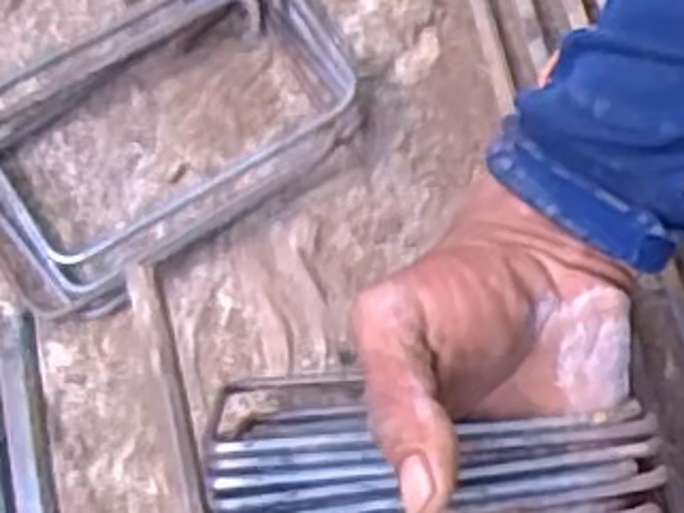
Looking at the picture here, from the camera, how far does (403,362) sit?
362mm

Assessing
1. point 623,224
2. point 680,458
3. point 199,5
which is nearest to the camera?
point 623,224

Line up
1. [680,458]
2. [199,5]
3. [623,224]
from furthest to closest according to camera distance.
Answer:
[199,5] → [680,458] → [623,224]

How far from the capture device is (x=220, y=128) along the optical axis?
0.549m

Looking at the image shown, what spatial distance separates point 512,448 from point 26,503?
158 millimetres

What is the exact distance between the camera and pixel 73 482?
493mm

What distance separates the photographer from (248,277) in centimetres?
51.6

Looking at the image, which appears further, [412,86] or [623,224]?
[412,86]

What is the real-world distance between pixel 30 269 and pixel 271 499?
0.597 feet

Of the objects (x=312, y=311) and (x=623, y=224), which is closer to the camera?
(x=623, y=224)

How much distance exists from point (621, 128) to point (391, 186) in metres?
0.167

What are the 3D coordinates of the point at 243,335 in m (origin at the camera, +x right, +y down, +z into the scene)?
(-0.039, 0.031, 0.509)

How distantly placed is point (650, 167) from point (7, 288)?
0.277 metres

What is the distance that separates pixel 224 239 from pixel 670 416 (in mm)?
194

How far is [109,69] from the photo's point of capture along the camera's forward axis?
0.543m

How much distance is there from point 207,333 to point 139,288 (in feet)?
0.640

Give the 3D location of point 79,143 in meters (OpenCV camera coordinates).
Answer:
(-0.112, -0.049, 0.548)

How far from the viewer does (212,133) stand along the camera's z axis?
0.549m

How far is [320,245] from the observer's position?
0.523 meters

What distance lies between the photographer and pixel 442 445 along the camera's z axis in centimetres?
34.8

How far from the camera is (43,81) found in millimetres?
543

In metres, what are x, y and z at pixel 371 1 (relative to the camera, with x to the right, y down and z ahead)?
(0.013, -0.111, 0.539)
